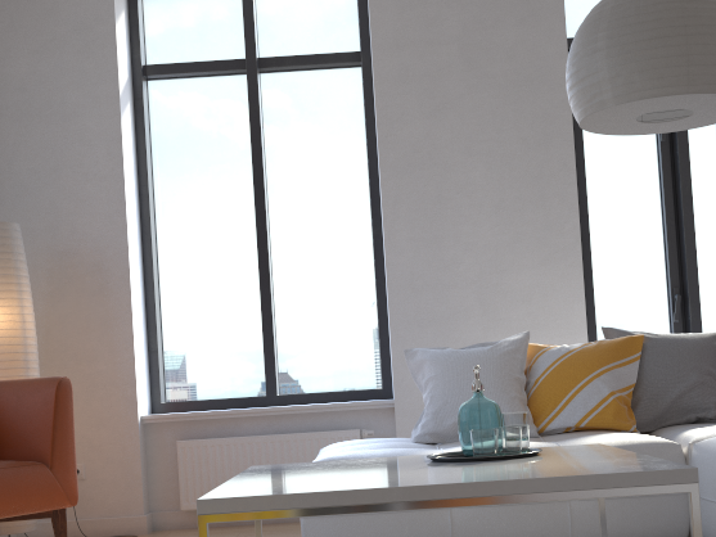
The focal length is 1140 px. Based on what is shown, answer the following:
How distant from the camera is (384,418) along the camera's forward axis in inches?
232

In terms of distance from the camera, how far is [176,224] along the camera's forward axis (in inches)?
249

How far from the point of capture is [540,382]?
4.61 metres

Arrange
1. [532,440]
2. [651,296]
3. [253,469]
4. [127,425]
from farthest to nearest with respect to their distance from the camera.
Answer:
[651,296], [127,425], [532,440], [253,469]

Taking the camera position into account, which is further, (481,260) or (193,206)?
(193,206)

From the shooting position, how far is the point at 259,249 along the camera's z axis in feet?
20.3

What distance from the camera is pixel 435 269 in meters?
5.81

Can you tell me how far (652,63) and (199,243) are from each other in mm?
3445

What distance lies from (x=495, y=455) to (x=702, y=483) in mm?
989

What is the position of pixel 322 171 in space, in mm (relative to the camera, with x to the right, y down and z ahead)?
(-197, -531, 6342)

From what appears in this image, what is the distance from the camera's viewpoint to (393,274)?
19.1 ft

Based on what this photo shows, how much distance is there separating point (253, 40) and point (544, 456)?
12.5ft

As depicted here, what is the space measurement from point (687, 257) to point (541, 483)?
3.98 m

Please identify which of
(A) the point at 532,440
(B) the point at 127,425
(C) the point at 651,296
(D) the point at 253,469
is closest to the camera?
(D) the point at 253,469

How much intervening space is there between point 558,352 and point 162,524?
2382 mm

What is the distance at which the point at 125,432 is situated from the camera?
575cm

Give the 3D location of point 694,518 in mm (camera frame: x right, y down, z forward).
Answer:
(729, 540, 2422)

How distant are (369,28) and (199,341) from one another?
1.93 meters

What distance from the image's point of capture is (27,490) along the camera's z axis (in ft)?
14.5

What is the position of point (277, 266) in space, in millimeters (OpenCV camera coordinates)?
(-444, -8, 6293)

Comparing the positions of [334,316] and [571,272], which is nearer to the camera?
[571,272]

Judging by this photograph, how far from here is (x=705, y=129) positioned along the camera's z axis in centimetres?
633

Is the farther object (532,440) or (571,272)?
(571,272)
